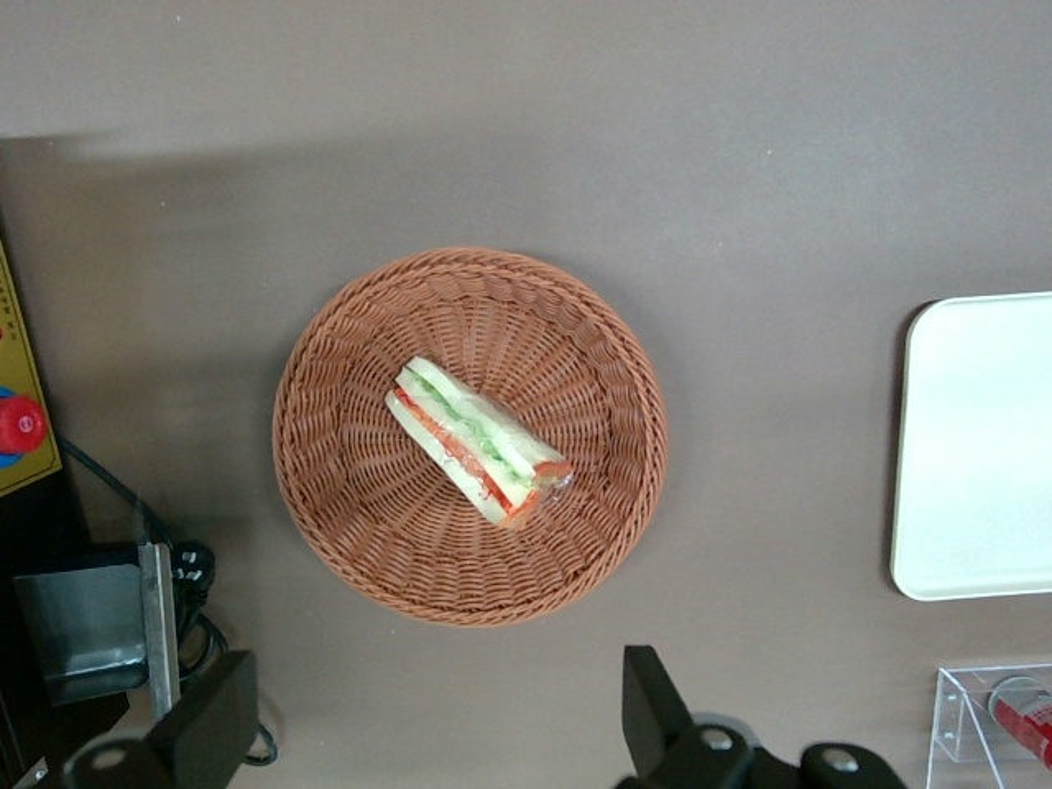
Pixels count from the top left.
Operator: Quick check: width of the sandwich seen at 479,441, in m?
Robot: Around 0.062 metres across.
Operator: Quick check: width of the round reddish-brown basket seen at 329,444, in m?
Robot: Around 0.292 metres across.
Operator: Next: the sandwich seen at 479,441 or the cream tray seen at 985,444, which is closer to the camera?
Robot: The nearer one is the sandwich.
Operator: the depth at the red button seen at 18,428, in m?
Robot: Roughly 0.451 metres.
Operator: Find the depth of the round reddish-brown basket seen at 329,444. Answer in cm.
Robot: It's roughly 50.5 centimetres from the lens.
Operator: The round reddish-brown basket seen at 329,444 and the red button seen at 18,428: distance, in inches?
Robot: ~8.4 inches
